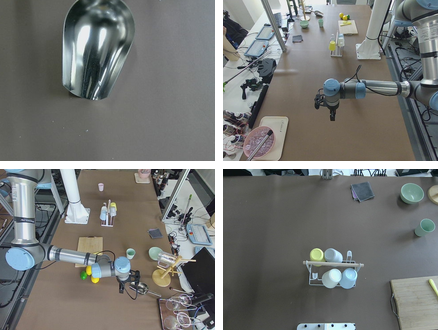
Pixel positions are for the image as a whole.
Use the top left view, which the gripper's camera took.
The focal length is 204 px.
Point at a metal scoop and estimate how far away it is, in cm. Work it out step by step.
Pixel: (96, 57)
Opposite edges: (63, 35), (133, 37)
Size in pixels = √((133 − 63)² + (37 − 35)²) = 70 px
Real size ≈ 9.6 cm
Distance = focal length × real size / size in pixels = 204 × 9.6 / 70 = 28.0 cm
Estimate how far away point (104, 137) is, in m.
0.301
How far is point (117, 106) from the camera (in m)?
0.304
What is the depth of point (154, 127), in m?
0.298
